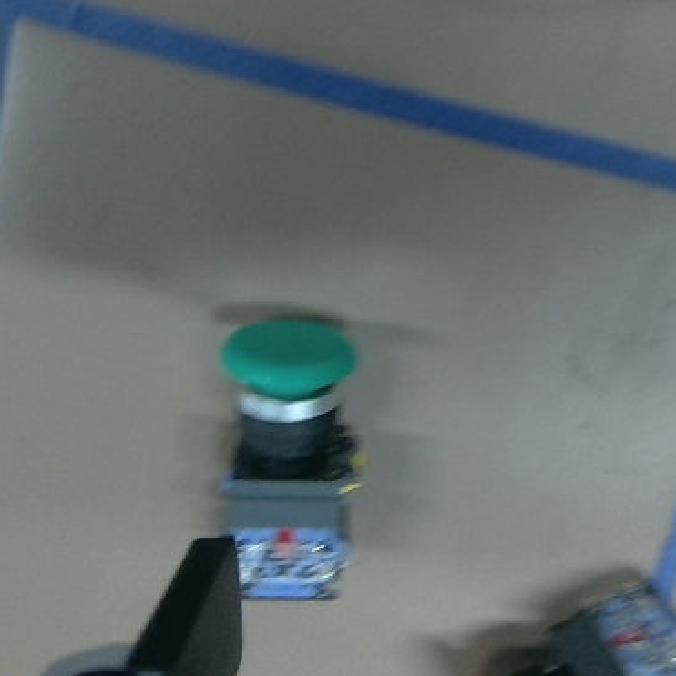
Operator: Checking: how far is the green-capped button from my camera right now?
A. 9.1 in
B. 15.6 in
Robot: A.
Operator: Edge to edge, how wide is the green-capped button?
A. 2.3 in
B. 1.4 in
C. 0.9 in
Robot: B.
